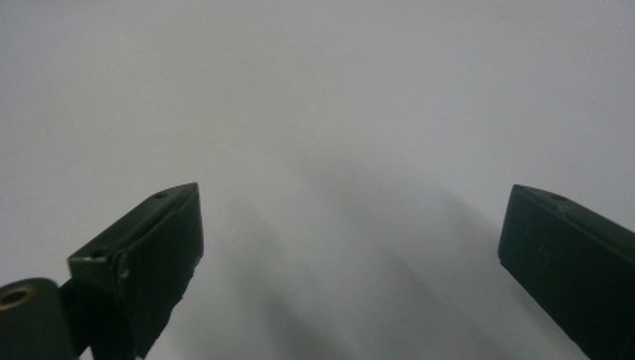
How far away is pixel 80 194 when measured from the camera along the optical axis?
157mm

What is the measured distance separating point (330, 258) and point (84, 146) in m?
0.147

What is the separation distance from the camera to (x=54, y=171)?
16.6 centimetres

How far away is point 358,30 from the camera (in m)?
0.219

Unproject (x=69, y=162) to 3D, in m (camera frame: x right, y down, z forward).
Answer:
(-0.129, -0.009, 0.169)

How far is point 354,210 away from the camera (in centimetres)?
14.3

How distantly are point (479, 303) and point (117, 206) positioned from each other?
0.525ft

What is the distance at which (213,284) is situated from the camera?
5.06 inches

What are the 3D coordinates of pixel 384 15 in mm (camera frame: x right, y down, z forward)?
(47, -116, 229)

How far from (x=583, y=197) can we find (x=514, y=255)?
0.084 m

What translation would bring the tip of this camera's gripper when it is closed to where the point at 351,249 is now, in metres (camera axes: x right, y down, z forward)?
(0.005, 0.022, 0.020)

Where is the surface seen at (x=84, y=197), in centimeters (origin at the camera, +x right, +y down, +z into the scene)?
(-11.2, 0.8, 15.6)

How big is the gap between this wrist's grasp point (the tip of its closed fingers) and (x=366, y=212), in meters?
0.033

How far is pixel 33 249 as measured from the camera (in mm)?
142

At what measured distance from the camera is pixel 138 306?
2.41 inches

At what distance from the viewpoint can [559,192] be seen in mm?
142

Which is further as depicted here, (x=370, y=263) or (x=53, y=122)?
(x=53, y=122)

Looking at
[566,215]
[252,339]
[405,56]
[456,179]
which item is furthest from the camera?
[405,56]

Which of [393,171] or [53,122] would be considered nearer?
[393,171]

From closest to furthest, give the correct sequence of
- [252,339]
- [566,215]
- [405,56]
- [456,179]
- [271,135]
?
[566,215], [252,339], [456,179], [271,135], [405,56]

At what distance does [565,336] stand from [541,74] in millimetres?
144

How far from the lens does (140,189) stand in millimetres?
156

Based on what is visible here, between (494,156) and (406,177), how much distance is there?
1.76 inches

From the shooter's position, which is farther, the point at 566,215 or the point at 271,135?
the point at 271,135

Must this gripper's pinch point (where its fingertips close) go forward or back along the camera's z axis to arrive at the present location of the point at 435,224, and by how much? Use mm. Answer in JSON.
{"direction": "forward", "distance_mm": 24}

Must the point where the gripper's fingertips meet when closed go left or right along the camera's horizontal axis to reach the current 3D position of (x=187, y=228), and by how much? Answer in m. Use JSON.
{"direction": "left", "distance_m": 0.040}

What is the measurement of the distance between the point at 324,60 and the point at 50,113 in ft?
0.549
